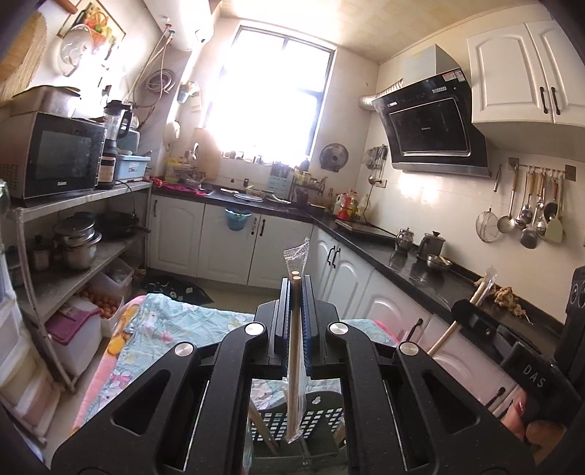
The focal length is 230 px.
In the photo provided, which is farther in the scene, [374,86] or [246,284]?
[374,86]

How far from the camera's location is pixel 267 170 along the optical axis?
208.6 centimetres

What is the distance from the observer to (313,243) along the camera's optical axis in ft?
5.521

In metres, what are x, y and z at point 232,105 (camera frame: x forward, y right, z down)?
(1.919, -0.590, -1.260)

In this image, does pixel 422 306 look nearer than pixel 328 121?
Yes

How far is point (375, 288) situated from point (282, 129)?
180.0cm

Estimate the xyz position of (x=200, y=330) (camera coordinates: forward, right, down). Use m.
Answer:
(0.489, -0.225, 0.240)

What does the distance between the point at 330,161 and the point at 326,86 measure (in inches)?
33.99

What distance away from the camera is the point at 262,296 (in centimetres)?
174.2

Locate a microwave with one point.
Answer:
(55, 157)

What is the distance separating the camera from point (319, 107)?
6.951ft

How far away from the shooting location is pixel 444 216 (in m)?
1.156

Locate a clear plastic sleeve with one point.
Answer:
(293, 362)

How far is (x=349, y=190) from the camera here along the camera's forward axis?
2.217 meters

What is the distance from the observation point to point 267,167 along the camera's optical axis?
2.082 meters

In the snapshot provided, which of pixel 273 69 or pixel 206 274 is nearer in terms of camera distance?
pixel 206 274

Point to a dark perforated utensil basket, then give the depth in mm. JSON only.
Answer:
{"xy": [311, 424], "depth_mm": 246}

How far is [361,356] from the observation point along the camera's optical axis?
6.3cm

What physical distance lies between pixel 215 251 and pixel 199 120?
1.247 m

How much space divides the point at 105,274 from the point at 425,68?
223.7cm
